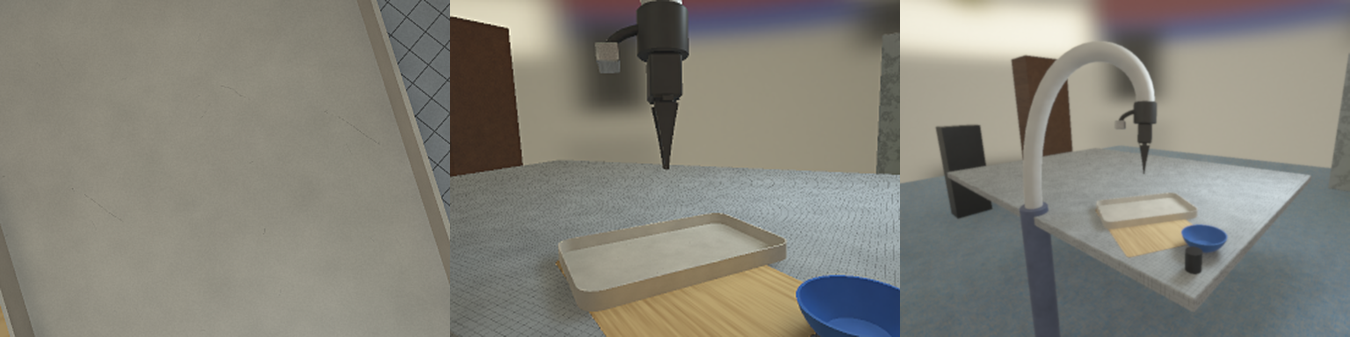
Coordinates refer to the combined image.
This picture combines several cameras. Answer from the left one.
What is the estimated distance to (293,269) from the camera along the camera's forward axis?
26.5 cm

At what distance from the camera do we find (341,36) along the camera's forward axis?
253 millimetres

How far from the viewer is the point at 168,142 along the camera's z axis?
258 mm

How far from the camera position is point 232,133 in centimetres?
25.8

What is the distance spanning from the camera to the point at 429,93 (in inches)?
10.25

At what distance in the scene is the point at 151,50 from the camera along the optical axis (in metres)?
0.253

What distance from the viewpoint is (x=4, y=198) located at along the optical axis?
0.854ft

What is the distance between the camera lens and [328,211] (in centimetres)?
26.2

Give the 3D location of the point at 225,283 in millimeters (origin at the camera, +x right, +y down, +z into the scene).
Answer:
(0, 50, 265)

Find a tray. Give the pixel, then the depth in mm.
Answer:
(212,181), 260 mm
